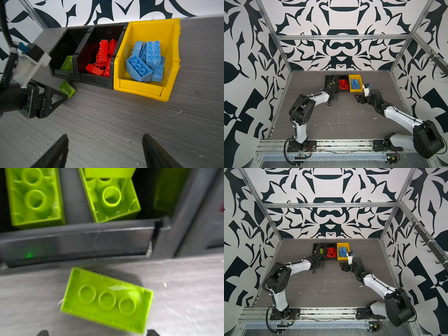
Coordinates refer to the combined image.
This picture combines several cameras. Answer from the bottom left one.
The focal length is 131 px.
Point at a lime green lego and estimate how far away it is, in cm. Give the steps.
Pixel: (107, 301)
Edge pixels: (66, 288), (148, 313)
Apparent size = √((148 − 66)² + (313 − 288)²) = 86 px
Real size ≈ 6.3 cm
Depth = focal length × real size / apparent size = 131 × 6.3 / 86 = 9.6 cm
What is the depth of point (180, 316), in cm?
11.3
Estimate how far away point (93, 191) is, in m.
0.096
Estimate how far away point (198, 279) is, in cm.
11.5
